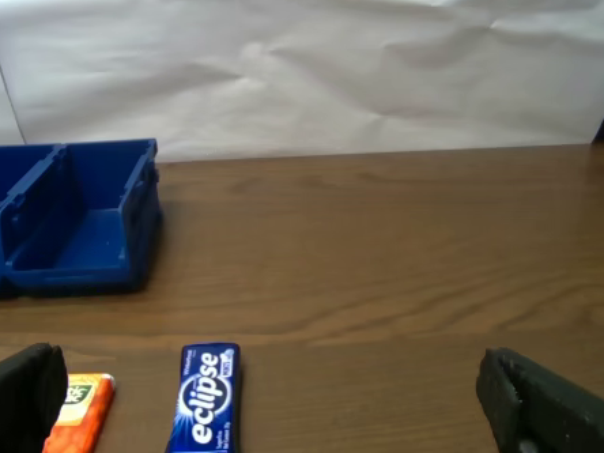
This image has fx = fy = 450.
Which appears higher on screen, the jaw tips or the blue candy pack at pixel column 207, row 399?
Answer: the jaw tips
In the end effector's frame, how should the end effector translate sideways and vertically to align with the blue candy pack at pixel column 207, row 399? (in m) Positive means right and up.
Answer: [-0.043, -0.147]
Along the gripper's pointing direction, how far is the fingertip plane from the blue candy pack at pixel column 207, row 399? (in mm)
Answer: 104
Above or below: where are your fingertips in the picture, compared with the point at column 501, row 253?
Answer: below
